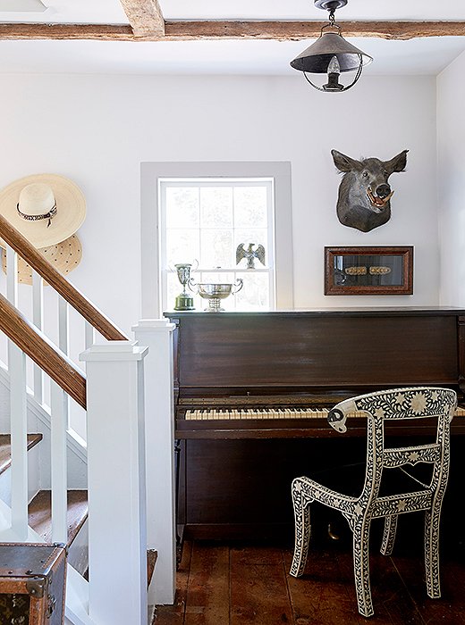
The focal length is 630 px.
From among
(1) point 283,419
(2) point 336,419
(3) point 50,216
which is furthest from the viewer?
(3) point 50,216

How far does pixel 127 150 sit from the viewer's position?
3941 millimetres

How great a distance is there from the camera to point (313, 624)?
2.50m

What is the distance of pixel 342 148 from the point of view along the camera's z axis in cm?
397

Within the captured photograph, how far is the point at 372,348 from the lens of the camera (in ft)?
10.8

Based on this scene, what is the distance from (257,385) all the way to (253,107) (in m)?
1.81

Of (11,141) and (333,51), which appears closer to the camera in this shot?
(333,51)

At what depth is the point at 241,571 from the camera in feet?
9.73

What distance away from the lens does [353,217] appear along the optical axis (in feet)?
12.6

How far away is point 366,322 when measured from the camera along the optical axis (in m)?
3.29

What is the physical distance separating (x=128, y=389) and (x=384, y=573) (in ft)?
6.26

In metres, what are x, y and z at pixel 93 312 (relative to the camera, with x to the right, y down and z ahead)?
(-0.56, 0.00, 2.54)

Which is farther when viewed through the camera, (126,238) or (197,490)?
(126,238)

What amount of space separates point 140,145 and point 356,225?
4.71 feet

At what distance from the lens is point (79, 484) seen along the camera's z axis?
2766mm

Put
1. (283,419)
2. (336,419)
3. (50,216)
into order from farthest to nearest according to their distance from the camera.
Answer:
1. (50,216)
2. (283,419)
3. (336,419)

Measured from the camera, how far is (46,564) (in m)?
1.12

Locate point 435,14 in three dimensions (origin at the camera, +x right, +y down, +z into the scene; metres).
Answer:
(1.01, -1.48, 3.12)

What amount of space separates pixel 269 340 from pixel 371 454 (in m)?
0.97

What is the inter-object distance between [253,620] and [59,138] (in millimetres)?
2955

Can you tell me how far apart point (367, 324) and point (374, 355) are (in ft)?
0.55

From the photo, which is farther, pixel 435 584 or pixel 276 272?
pixel 276 272

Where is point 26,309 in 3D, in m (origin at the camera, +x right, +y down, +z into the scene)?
(-1.30, -0.02, 3.96)
